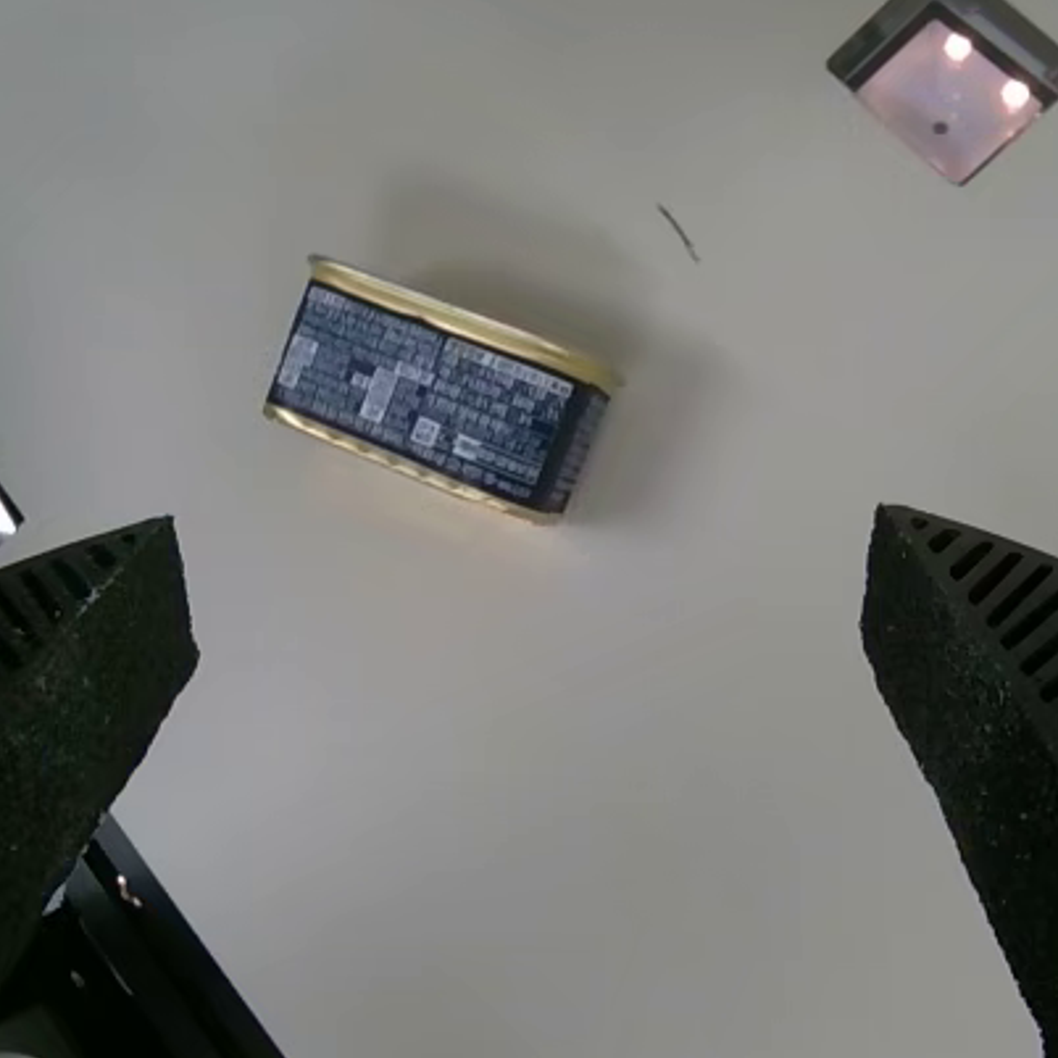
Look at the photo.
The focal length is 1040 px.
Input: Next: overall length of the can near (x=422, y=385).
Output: 9.4 cm
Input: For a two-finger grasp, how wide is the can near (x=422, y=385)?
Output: 4.9 cm
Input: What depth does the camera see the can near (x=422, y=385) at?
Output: 29.5 cm
